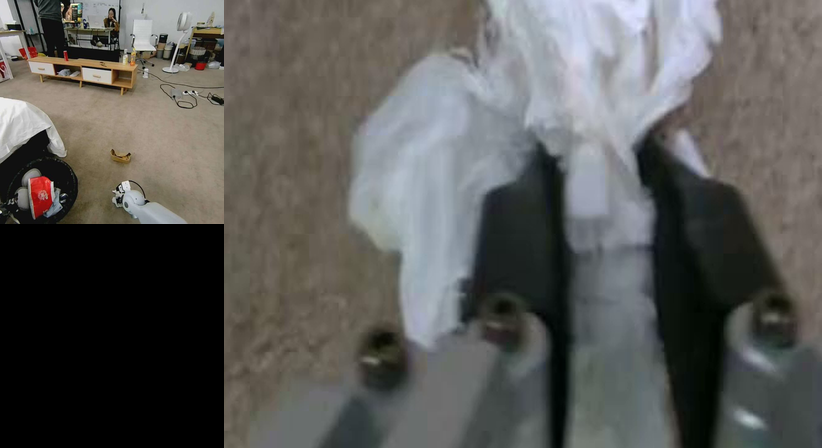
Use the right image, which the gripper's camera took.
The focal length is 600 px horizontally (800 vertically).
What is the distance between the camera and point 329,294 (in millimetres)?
123

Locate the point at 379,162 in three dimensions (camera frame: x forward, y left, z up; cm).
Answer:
(11.9, 2.8, 0.9)

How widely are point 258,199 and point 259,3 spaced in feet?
0.096

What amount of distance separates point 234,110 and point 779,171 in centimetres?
11.0

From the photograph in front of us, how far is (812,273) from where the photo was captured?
0.395ft

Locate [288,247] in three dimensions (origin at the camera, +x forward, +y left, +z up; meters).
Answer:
(0.123, 0.047, -0.004)

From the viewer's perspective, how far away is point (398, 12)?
122 mm

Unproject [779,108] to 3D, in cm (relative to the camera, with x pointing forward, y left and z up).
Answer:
(11.9, -5.2, 1.8)

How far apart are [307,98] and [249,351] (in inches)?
1.56

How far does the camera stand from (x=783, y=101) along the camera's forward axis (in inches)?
4.68

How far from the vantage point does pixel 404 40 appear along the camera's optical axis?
0.122 metres

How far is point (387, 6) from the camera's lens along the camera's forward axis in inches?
4.79

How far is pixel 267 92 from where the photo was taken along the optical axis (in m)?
0.121

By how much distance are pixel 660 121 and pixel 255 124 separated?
0.081m

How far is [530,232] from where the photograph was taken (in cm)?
9.6

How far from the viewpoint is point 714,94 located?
122 millimetres
